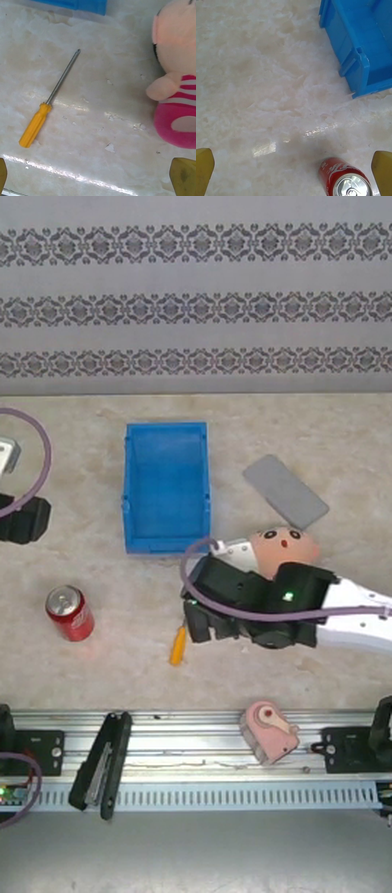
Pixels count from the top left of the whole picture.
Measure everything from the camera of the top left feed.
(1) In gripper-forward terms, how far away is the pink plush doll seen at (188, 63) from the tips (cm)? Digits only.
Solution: 10.8
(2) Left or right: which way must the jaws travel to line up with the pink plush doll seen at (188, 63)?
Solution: right
